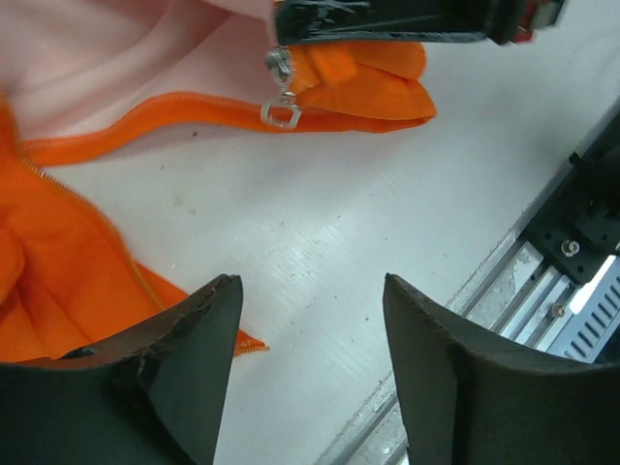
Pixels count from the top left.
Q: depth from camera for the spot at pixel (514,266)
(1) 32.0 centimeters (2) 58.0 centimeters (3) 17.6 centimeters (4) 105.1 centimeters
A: 1
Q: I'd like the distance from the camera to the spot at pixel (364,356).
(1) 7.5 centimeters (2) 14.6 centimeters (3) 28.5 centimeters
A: 3
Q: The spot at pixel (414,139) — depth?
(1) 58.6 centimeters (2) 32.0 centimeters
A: 2
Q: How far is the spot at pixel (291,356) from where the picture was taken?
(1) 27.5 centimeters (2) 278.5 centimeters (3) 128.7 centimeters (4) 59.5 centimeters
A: 1
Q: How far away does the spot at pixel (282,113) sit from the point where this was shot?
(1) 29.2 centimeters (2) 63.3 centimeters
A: 1
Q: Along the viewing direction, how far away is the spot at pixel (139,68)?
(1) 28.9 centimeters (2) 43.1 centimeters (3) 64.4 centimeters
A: 1
